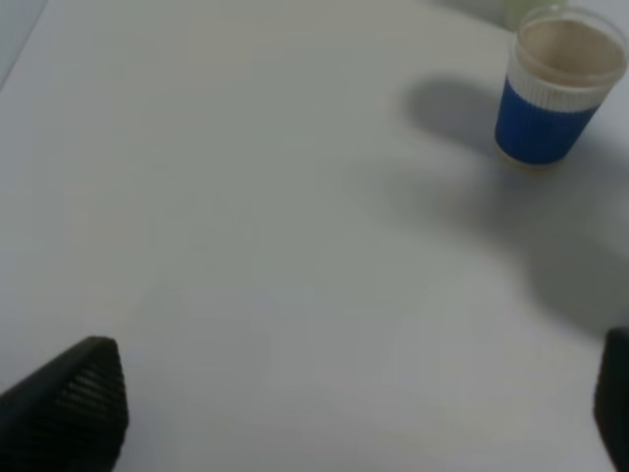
direct distance the blue paper cup near (550,112)–the spot at (484,449): 24cm
direct distance the spot at (537,193)–the spot at (541,403): 18cm
direct distance the spot at (406,423)–the spot at (207,332): 14cm
direct distance the spot at (610,290)–the spot at (549,407): 11cm
